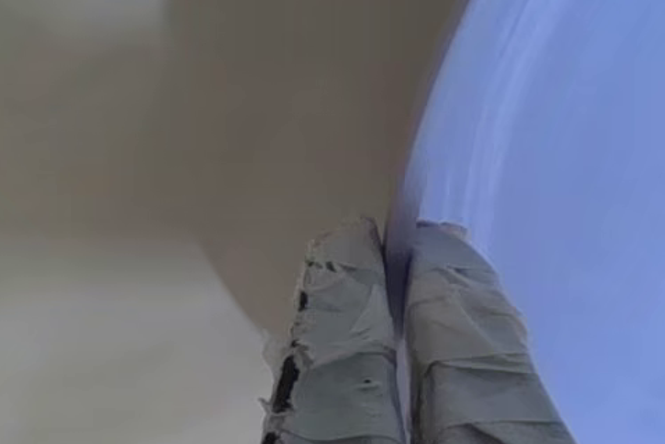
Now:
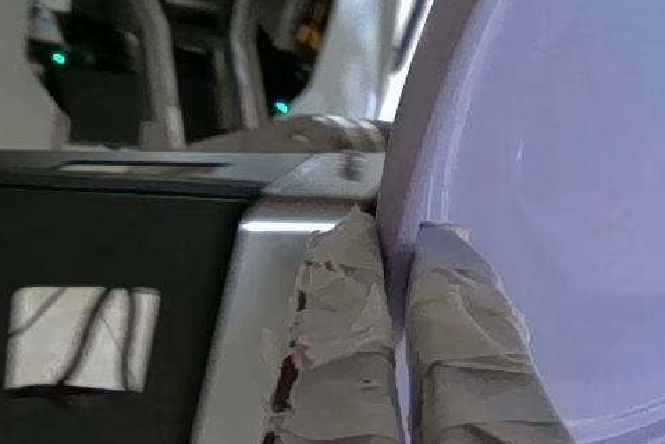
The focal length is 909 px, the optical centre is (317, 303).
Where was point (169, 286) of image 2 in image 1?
out of view
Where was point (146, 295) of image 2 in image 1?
out of view
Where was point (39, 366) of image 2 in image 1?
out of view
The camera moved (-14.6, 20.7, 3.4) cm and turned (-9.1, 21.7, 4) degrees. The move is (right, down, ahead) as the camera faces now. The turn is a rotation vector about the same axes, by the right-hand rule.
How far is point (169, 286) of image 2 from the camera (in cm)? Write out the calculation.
Match in image 1: out of view, so can't triangulate
Estimated depth ≈ 37.4 cm
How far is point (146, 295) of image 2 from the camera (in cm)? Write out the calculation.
Match in image 1: out of view, so can't triangulate
Estimated depth ≈ 37.3 cm
